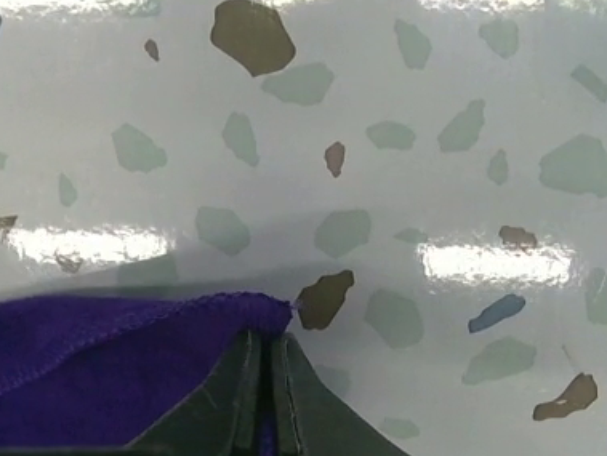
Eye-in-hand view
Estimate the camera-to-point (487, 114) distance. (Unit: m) 0.156
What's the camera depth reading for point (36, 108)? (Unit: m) 0.163
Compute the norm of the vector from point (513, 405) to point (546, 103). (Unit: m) 0.083
